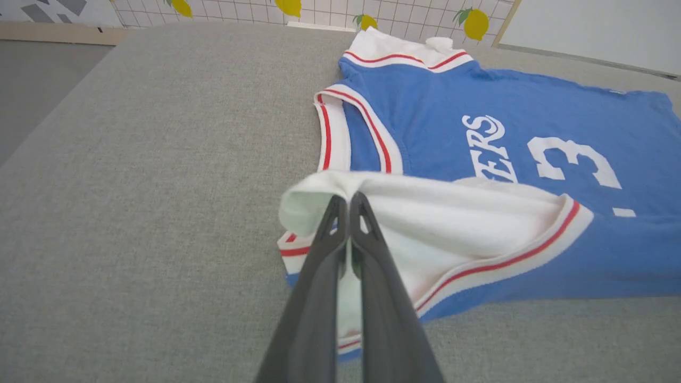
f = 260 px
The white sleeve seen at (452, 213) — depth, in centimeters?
13.4 centimeters.
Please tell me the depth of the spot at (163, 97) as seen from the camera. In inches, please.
10.4 inches.
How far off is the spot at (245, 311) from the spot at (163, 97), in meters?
0.233 meters.
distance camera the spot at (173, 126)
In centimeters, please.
24.0 centimeters.
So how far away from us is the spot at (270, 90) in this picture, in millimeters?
275 millimeters.
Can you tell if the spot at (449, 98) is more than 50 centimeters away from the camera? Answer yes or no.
No.
